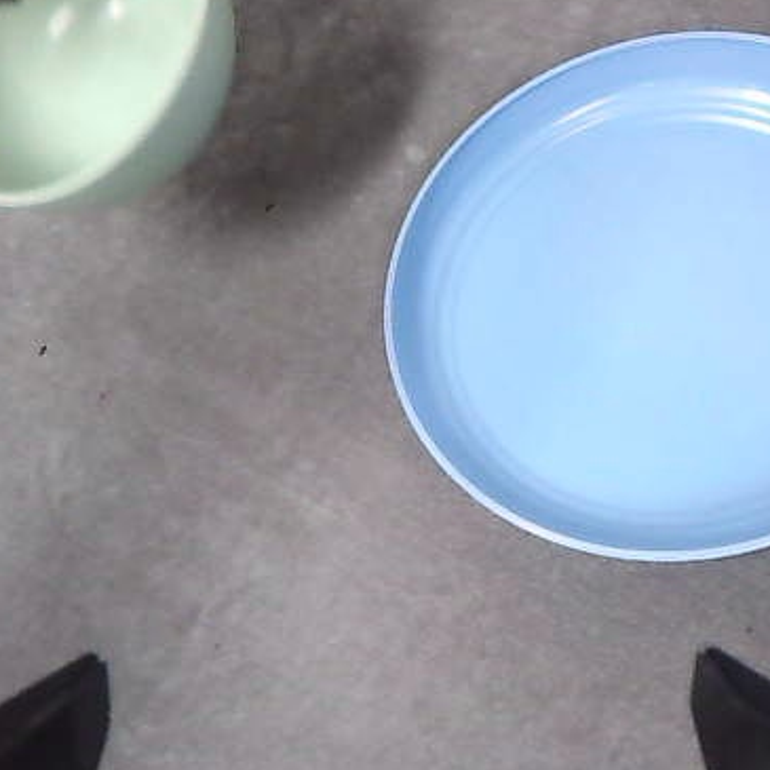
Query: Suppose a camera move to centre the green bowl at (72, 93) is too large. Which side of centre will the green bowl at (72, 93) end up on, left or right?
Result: Right.
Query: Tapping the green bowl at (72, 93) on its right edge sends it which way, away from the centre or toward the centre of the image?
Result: Away from the centre.
